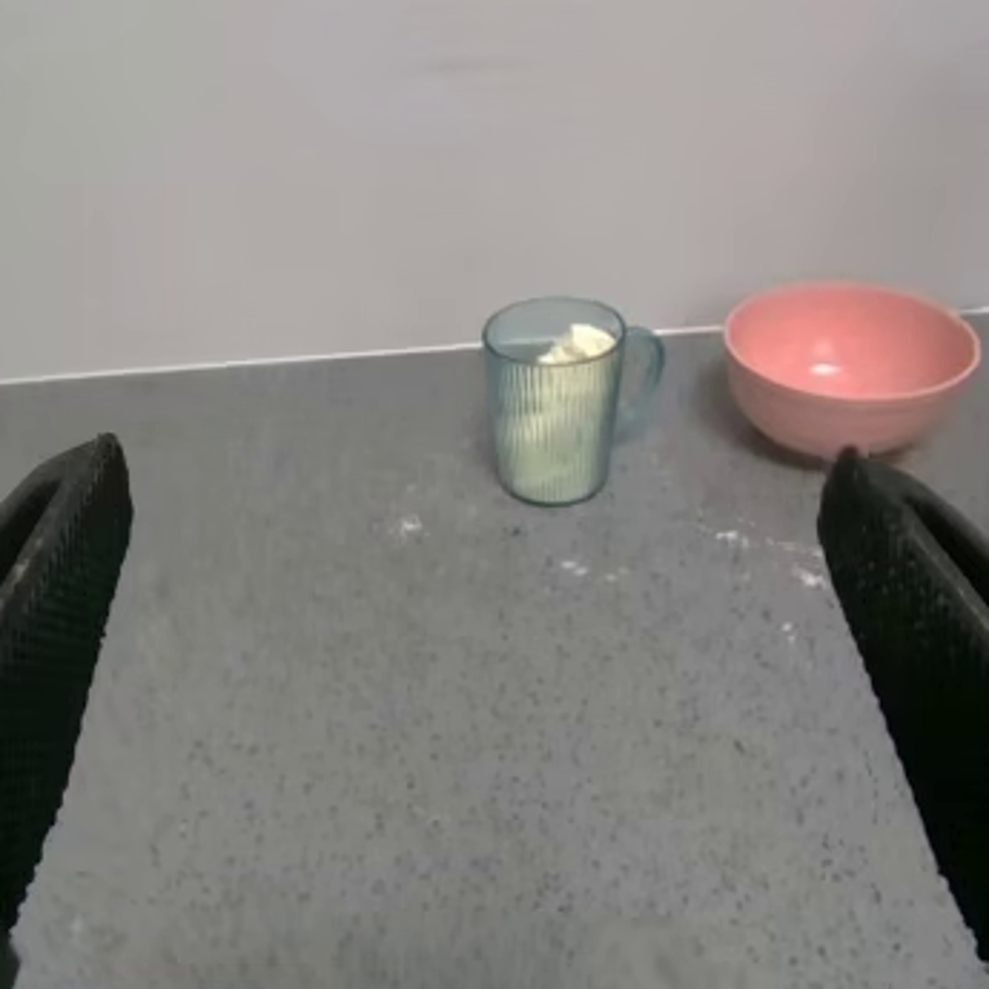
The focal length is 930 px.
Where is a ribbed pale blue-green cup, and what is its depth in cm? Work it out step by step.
Pixel: (554, 402)
Endpoints: (573, 299), (573, 503)
Size in the image = 503 − 299 = 204 px
True size ≈ 12.6 cm
Depth = focal length × true size / size in the image = 930 × 12.6 / 204 = 57.4 cm
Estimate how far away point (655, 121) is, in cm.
65.1
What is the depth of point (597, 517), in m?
0.575
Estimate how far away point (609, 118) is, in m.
0.651
